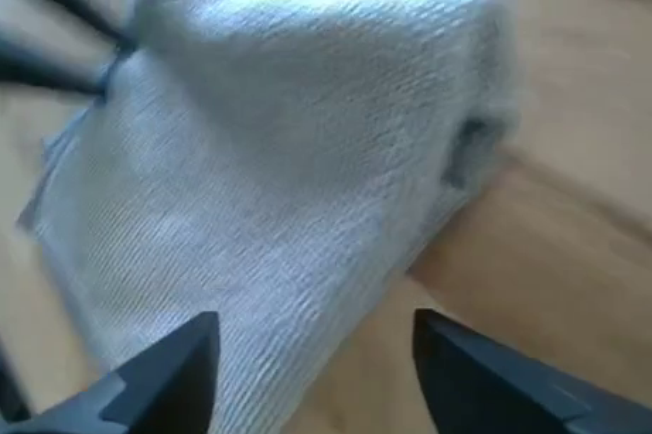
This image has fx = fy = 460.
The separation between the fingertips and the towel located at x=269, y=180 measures five centimetres.
